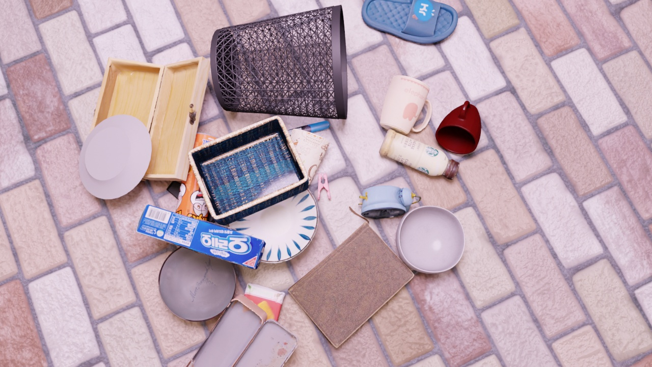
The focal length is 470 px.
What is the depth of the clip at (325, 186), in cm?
97.1
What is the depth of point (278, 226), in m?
0.897
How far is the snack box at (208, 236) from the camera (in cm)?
85.7
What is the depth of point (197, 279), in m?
0.887
